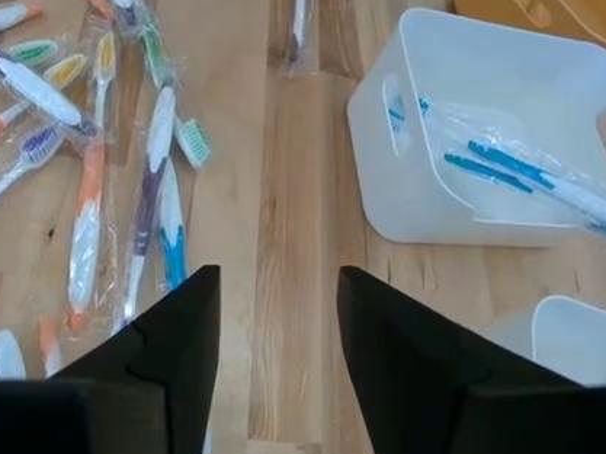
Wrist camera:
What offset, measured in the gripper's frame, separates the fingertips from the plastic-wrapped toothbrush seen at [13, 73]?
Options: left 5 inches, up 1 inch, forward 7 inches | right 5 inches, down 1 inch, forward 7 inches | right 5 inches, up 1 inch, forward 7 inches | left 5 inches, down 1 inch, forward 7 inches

left 5 inches, up 1 inch, forward 7 inches

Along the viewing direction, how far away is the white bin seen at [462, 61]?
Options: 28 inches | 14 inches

14 inches

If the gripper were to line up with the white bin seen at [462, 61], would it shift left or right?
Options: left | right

right

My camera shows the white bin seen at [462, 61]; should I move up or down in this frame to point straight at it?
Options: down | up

up

